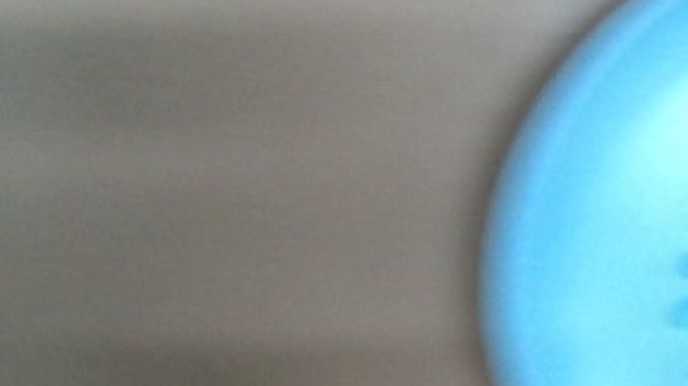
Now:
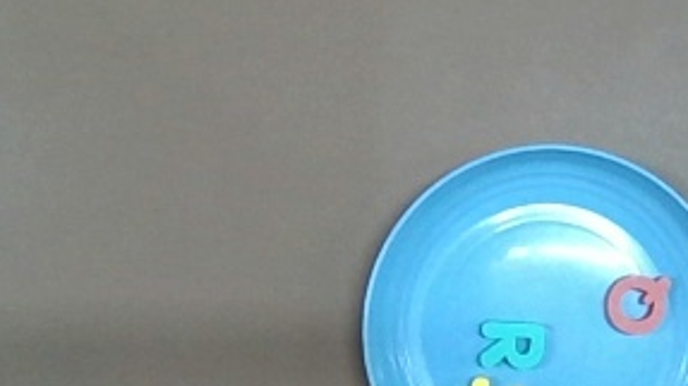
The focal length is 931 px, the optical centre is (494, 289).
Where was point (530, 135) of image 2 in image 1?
out of view
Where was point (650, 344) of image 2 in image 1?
out of view
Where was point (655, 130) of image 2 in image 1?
out of view
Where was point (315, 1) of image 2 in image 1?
out of view
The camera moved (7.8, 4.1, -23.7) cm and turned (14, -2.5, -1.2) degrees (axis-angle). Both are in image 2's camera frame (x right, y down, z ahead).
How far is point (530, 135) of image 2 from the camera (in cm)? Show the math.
Match in image 1: out of view, so can't triangulate
Estimated depth ≈ 50.6 cm
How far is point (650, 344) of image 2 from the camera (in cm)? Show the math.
Match in image 1: out of view, so can't triangulate
Estimated depth ≈ 50.7 cm
